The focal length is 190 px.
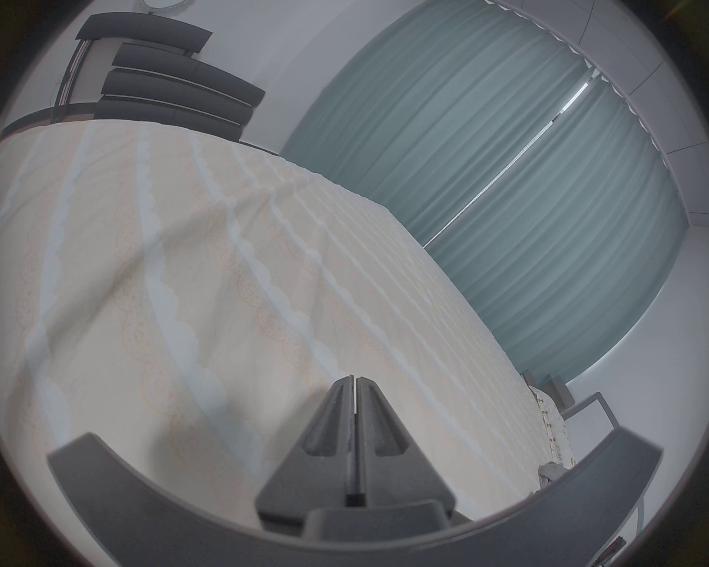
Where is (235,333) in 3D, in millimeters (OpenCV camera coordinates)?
(-67, 29, 96)

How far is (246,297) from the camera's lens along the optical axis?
0.379 ft

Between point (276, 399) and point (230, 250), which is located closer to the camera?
point (276, 399)

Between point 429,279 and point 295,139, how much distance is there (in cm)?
189.0

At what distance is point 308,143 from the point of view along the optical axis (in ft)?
4.92

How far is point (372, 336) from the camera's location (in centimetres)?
18.1

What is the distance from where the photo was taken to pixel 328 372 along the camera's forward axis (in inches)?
4.78

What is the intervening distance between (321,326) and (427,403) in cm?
13.4

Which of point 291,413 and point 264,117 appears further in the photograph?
point 264,117

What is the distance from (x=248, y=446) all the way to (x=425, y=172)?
146.4 cm

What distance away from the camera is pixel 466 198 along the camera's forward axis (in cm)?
107.3

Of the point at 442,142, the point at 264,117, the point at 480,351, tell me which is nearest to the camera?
the point at 480,351

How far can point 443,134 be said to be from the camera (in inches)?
40.28

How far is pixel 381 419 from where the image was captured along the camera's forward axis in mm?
60

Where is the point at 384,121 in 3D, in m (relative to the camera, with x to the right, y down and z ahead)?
(0.237, -1.218, 1.168)

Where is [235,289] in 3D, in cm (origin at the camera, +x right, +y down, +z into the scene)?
(-7.7, 0.5, 11.3)

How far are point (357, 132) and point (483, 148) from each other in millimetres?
944

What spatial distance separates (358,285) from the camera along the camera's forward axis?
229 mm

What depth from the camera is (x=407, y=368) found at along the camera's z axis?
184 mm

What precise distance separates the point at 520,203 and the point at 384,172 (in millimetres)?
958

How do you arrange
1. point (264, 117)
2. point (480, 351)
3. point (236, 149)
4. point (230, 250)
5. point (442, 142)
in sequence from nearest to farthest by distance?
point (230, 250) < point (236, 149) < point (480, 351) < point (442, 142) < point (264, 117)

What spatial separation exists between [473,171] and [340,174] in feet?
3.27

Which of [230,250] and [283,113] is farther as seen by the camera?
[283,113]
